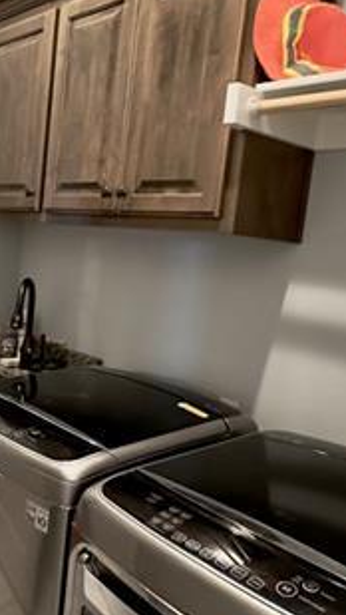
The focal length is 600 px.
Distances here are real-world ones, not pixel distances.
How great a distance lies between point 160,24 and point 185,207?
516 millimetres

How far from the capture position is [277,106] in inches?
56.1

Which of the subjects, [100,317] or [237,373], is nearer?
[237,373]

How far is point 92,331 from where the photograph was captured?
2.33m

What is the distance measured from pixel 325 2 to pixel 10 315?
5.55ft

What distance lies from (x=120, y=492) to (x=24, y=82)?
5.17ft

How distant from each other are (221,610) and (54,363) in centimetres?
156

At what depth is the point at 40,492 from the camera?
1221mm

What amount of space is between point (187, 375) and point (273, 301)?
39 cm

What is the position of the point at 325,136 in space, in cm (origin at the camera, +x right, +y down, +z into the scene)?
(38, -44, 166)

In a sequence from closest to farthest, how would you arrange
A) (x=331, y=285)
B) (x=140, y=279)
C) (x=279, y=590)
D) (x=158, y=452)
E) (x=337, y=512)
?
(x=279, y=590), (x=337, y=512), (x=158, y=452), (x=331, y=285), (x=140, y=279)

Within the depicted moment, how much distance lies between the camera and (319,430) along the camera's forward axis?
1.69 meters

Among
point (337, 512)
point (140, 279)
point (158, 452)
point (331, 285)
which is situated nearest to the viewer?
point (337, 512)

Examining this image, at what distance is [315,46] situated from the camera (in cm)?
157

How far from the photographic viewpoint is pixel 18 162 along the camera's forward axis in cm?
212

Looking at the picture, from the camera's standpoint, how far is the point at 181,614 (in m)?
0.92

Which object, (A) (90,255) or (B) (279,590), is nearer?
(B) (279,590)

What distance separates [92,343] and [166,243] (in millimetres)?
520

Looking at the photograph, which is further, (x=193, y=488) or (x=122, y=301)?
(x=122, y=301)

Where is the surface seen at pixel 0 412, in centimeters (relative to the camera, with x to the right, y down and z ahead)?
(-44, 27, 148)

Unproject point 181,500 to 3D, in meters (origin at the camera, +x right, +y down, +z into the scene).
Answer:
(0.01, 0.36, 1.11)

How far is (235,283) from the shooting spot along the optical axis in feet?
6.21

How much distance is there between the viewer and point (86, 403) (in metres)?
1.65
